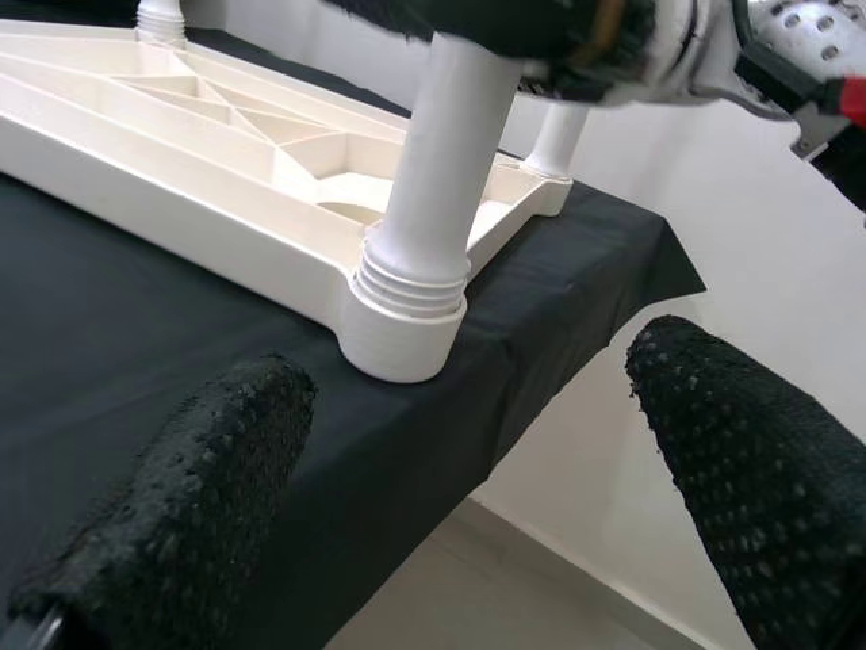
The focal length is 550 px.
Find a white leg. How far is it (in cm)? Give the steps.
Position in the image: (403, 312)
Edge pixels: (382, 376), (490, 52)
Span in pixels = √((490 − 382)² + (376 − 52)²) = 342 px
Physical span ≈ 16.0 cm
Depth = focal length × physical span / span in pixels = 550 × 16.0 / 342 = 25.7 cm
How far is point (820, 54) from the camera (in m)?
0.246
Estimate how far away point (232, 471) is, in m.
0.068
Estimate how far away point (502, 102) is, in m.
0.239
